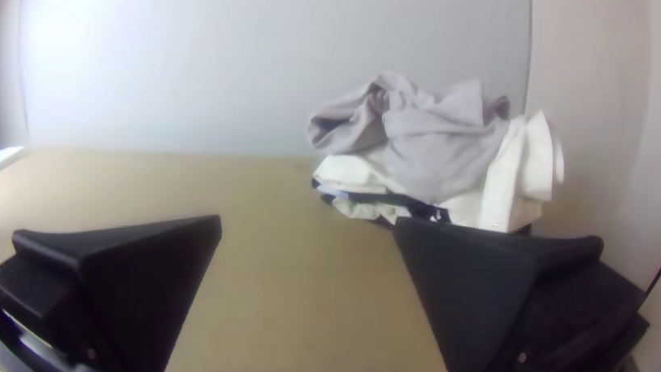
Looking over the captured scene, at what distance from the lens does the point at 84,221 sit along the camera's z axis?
303mm

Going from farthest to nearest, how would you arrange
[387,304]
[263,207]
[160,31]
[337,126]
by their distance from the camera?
[160,31], [263,207], [337,126], [387,304]

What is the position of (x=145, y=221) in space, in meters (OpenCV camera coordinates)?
(-0.265, 0.059, 0.338)

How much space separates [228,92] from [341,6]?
33.5 centimetres

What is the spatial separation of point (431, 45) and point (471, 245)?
0.646 m

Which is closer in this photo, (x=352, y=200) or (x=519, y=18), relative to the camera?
(x=352, y=200)

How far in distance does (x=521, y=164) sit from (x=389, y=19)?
19.18 inches

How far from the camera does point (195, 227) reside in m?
0.083

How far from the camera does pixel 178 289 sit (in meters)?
0.071

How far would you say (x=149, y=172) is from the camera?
0.477 metres

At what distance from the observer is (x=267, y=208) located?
40.3 centimetres

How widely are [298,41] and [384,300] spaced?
0.542m

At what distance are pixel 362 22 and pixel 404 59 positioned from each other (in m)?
0.132

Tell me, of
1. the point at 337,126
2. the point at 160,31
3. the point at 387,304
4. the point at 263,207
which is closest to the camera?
the point at 387,304

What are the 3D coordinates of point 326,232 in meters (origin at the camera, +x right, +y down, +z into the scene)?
(-0.005, 0.061, 0.362)

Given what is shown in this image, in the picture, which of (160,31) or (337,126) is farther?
(160,31)

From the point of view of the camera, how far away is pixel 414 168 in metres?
0.291

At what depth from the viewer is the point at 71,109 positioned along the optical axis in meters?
0.595

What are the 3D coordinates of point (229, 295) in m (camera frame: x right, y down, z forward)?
(-0.098, 0.113, 0.252)

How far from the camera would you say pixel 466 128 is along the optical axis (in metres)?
0.277

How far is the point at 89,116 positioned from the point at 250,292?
2.691 feet

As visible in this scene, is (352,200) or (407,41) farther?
(407,41)

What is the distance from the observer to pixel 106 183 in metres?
0.414
